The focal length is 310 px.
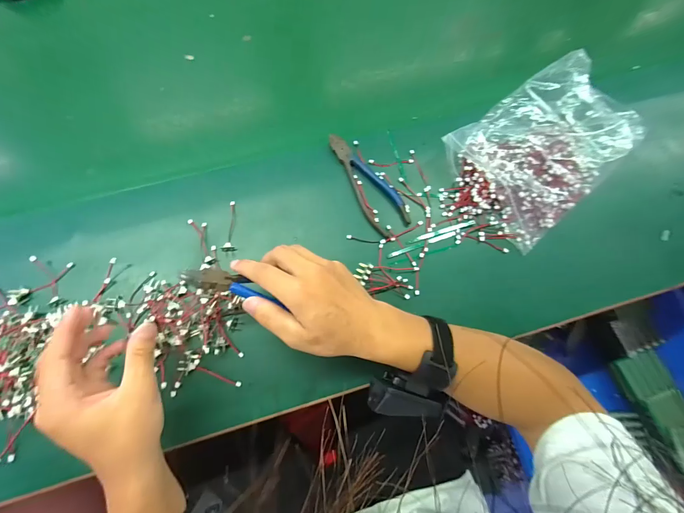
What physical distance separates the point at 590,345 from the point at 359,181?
702 millimetres

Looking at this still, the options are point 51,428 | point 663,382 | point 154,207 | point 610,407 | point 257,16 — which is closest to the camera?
point 51,428

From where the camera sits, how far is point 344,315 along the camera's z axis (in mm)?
265

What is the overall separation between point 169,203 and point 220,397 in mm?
231

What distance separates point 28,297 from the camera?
0.342 meters

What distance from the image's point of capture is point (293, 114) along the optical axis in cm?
98.8

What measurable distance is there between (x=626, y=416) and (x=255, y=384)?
867 mm

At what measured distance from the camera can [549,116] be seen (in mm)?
410

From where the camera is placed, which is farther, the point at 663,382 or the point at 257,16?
the point at 257,16

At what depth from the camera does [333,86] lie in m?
1.007

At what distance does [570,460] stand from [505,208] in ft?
0.844

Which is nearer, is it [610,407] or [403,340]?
[403,340]

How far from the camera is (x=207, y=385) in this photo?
0.326 m

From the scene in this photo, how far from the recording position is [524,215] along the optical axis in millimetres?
387

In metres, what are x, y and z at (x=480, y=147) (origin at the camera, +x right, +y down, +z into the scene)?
(0.172, -0.135, 0.385)

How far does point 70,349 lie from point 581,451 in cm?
42.3

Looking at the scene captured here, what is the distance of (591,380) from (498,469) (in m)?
0.303

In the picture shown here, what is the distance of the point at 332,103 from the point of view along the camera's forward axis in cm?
101.5

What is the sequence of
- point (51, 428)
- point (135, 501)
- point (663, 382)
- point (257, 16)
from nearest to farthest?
1. point (51, 428)
2. point (135, 501)
3. point (663, 382)
4. point (257, 16)

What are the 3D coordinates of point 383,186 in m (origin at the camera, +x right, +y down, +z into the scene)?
(0.052, -0.086, 0.383)

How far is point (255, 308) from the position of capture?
0.878 feet

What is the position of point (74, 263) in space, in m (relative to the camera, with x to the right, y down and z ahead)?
(-0.305, 0.008, 0.354)
